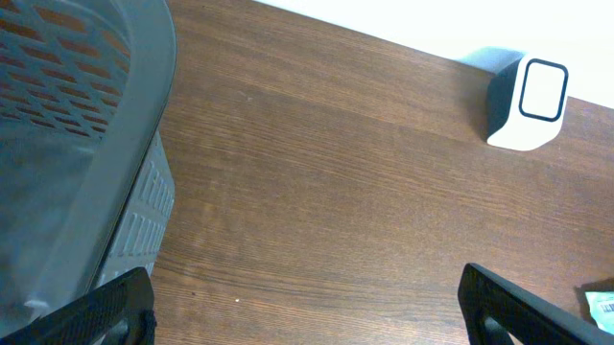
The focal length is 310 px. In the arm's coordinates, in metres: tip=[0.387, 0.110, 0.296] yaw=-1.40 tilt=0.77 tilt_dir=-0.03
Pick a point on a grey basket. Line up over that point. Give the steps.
Grey basket: at (88, 51)
Spot straight below the gripper: (260, 270)
Gap right in the picture ~ -0.133 m
Gap up in the picture ~ 0.143 m
Picture right, in the arm's axes = (cos(yaw), sin(yaw)) = (cos(-1.40), sin(-1.40)) = (0.170, -0.985)
Picture up, in the arm's axes = (-sin(yaw), cos(yaw)) = (0.985, 0.170)
Move = gap right * picture right + gap up * picture up = -0.133 * (0.170, -0.985) + 0.143 * (0.985, 0.170) = (0.118, 0.155) m
Goal = tip + move = (0.387, 0.110) + (0.118, 0.155) = (0.505, 0.265) m
Distance to move = sqrt(0.118**2 + 0.155**2) = 0.195 m
Lined up before the move (within 0.02 m)? 0.195 >= 0.02, so no
